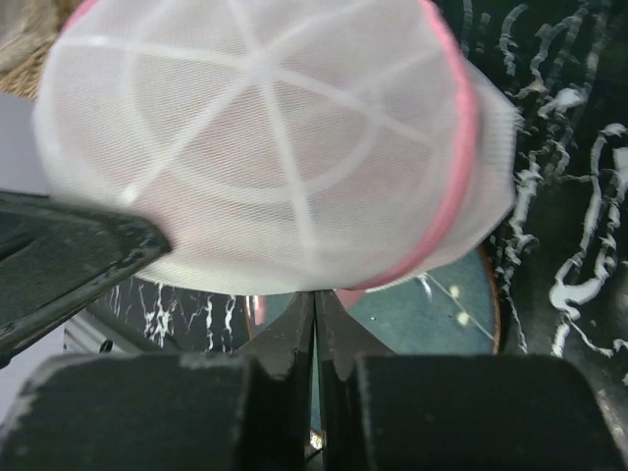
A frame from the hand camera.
### Could you estimate how much farther the surface at (283,322) is from the camera than the surface at (180,401)?
[a] 6.8cm
[b] 4.0cm
[a] 6.8cm

### How far is the surface at (24,357) from where the picture was taken?
[a] 43.9cm
[b] 64.2cm
[c] 93.9cm
[b] 64.2cm

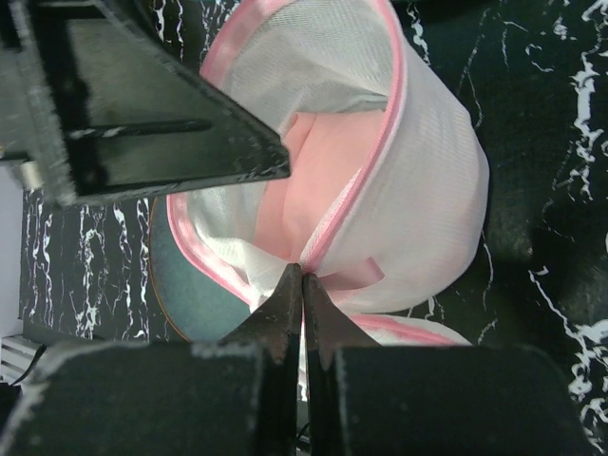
### Could you estimate how much farther the surface at (254,220) is from the camera than the surface at (424,213)?
[a] 18.7cm
[b] 31.2cm
[c] 11.3cm
[d] 6.8cm
[d] 6.8cm

### How far is the surface at (416,202) from where the picture was taken?
[a] 25.0cm
[b] 17.4cm
[c] 36.0cm
[b] 17.4cm

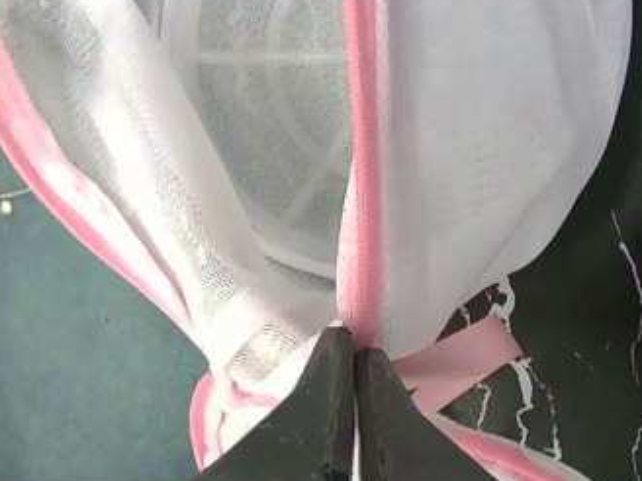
### Could you estimate how much farther the surface at (85,452) is from the camera than the surface at (631,77)?
[a] 7.2cm
[b] 18.6cm
[c] 11.6cm
[c] 11.6cm

### How far is the surface at (519,147) from where the picture was taken?
[a] 10.1cm
[b] 18.0cm
[b] 18.0cm

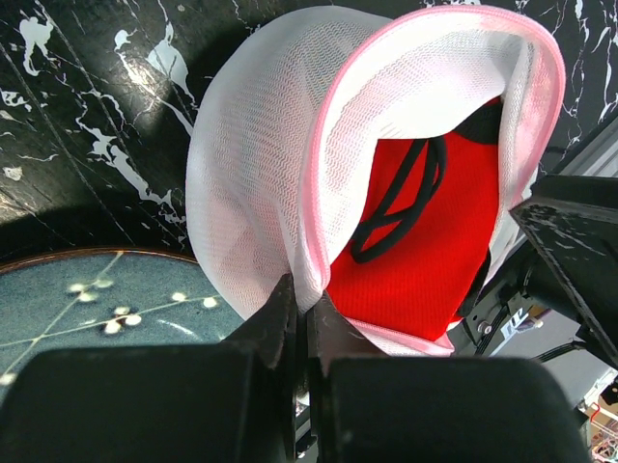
### Could you estimate how much farther the surface at (535,331) is from the camera than the surface at (192,323)?
[a] 24.7cm
[b] 49.1cm
[c] 12.5cm
[a] 24.7cm

### How far is the surface at (449,113) from where the picture was taken?
[a] 25.7cm
[b] 13.3cm
[c] 6.9cm
[d] 49.4cm
[b] 13.3cm

